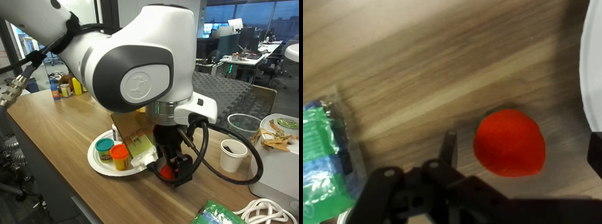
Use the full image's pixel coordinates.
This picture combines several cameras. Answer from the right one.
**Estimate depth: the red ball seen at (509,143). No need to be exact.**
Depth: 14 centimetres.

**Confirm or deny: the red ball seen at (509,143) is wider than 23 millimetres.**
yes

